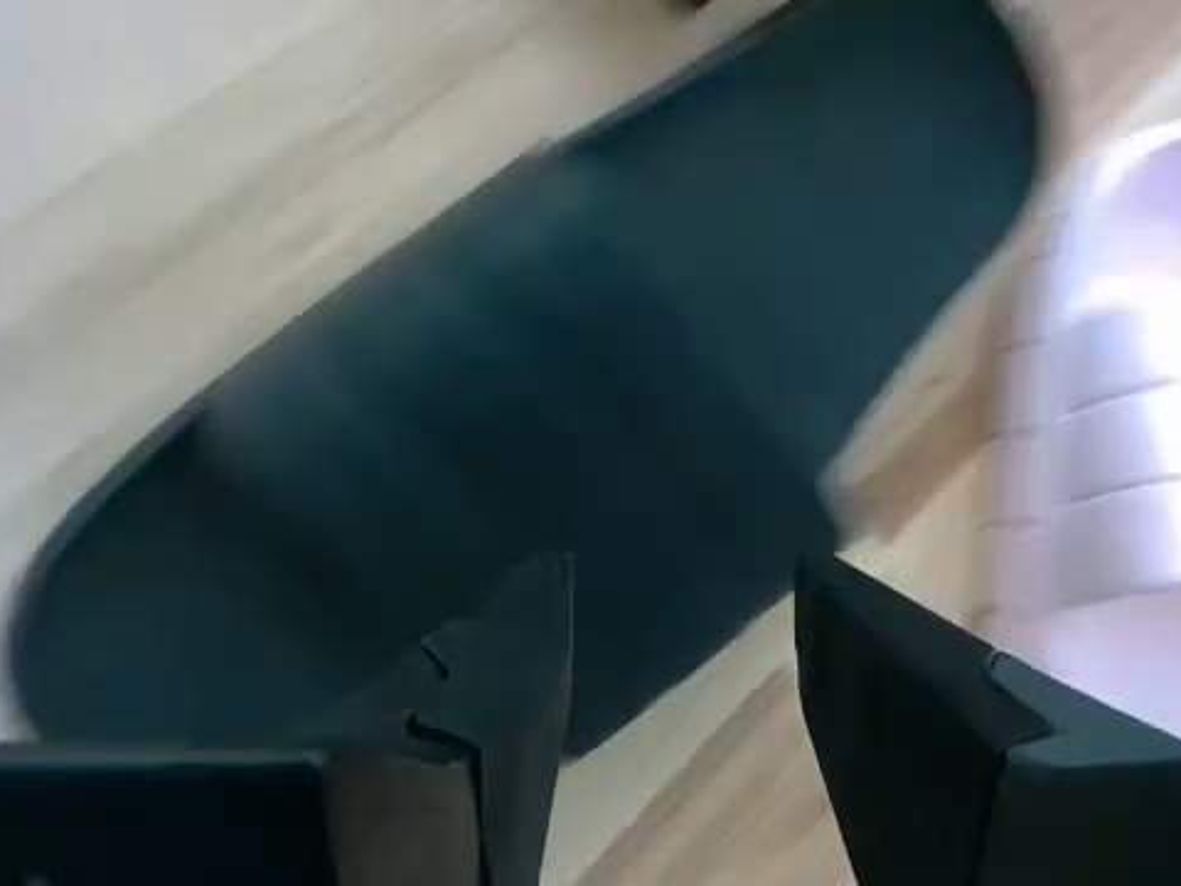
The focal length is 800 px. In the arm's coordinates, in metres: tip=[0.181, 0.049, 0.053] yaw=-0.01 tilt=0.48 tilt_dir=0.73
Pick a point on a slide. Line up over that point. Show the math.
Slide: pixel (547, 397)
Going straight down, the gripper lands at: (560, 530)
Error right in the image ≈ -0.002 m
Error up in the image ≈ 0.029 m
Image right, in the arm's axes = (cos(yaw), sin(yaw)) = (cos(-0.01), sin(-0.01)) = (1.000, -0.010)
Image up, in the arm's axes = (-sin(yaw), cos(yaw)) = (0.010, 1.000)
Move = error right · image right + error up · image up = -0.002 · (1.000, -0.010) + 0.029 · (0.010, 1.000) = (-0.002, 0.029) m
Goal = tip + move = (0.181, 0.049) + (-0.002, 0.029) = (0.179, 0.078) m
Length of the move = √((-0.002)² + 0.029²) = 0.029 m
Lined up before the move (within 0.02 m)? 0.029 ≥ 0.02, so no
